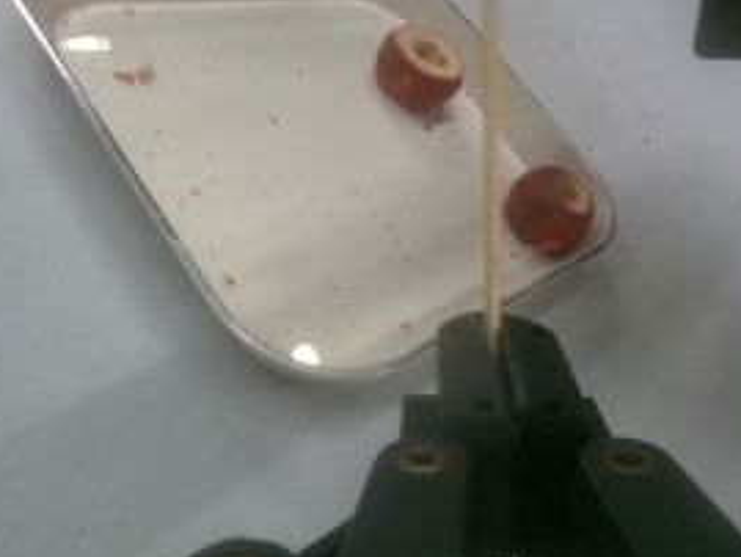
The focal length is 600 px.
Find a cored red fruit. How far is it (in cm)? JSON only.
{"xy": [417, 59], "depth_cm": 20.1}
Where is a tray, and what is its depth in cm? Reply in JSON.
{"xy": [309, 186], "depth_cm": 17.6}
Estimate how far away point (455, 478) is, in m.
0.067
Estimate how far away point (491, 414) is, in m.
0.078
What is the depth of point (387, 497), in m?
0.064
